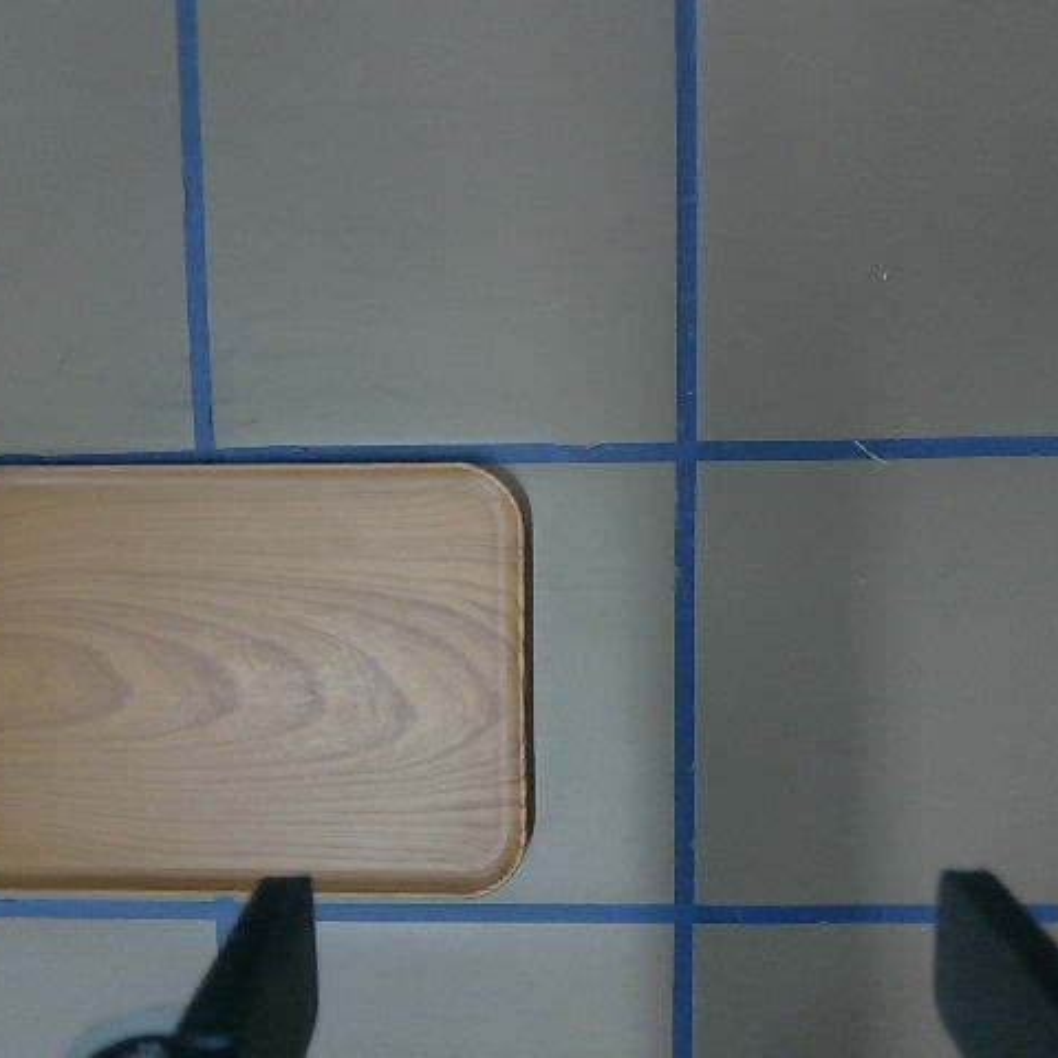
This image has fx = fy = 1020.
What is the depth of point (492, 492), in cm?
51.7
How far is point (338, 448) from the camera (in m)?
0.520
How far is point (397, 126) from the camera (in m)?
0.503
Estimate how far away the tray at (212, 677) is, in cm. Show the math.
Real size ≈ 22.3 cm
Edge pixels: (223, 468), (223, 889)
Size in pixels = 889 - 468 = 421 px
Distance = focal length * real size / size in pixels = 1020 * 22.3 / 421 = 54.0 cm
